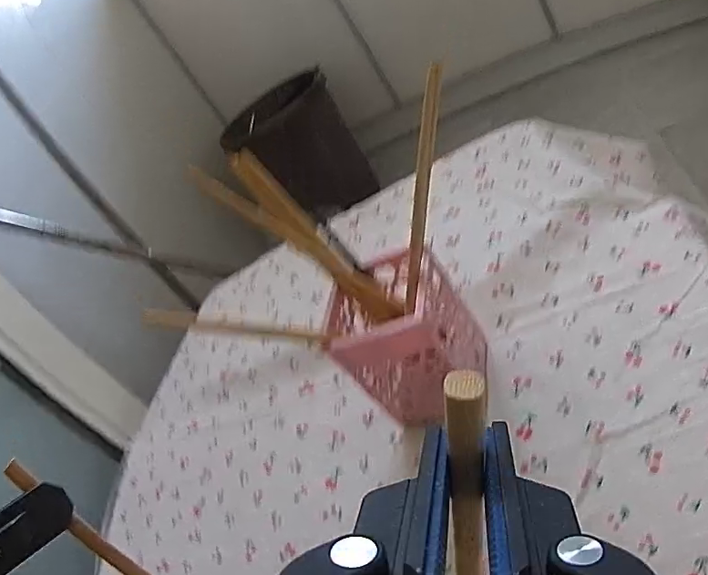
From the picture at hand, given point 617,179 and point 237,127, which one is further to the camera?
point 237,127

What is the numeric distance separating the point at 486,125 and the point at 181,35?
2.491 ft

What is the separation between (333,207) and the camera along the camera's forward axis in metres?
1.156

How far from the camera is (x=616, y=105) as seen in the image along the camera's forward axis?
1.008 metres

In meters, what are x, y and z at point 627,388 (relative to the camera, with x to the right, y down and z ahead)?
(0.172, 0.065, 0.322)

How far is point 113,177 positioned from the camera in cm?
96.5

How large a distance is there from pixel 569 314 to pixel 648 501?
161 mm

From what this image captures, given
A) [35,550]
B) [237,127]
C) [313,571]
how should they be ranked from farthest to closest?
[237,127] → [35,550] → [313,571]

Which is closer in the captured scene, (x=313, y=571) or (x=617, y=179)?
(x=313, y=571)

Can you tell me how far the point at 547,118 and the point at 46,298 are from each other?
1008mm

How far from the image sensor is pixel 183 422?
584mm

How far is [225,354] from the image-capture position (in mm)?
615

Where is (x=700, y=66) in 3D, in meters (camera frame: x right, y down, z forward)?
(0.700, -0.480, 0.946)

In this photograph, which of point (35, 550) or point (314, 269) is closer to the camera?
point (35, 550)

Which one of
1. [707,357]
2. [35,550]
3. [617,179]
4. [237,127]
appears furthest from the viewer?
[237,127]

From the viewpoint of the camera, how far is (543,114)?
112.2 centimetres

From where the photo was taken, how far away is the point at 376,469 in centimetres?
39.6

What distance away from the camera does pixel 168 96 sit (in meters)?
1.185

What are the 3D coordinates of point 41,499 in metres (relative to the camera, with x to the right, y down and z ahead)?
(-0.120, 0.075, 0.175)

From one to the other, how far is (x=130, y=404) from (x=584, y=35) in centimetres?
119.2

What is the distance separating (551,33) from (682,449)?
44.85 inches

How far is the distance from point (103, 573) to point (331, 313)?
39.2 centimetres

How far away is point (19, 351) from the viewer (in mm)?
564
